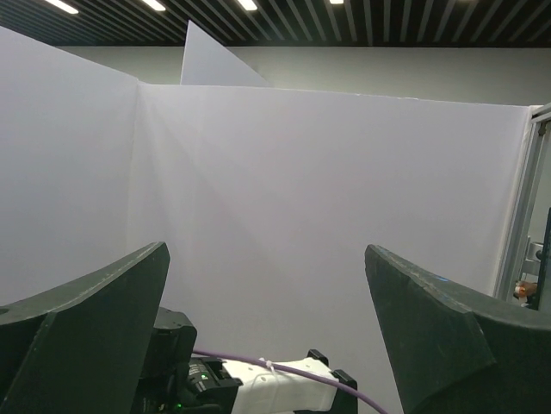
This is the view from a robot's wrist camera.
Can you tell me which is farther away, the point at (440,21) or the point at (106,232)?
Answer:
point at (440,21)
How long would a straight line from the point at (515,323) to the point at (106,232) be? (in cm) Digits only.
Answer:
107.9
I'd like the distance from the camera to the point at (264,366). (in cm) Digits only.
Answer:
45.6
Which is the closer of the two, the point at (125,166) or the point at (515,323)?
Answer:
point at (515,323)
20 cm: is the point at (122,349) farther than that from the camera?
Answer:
no
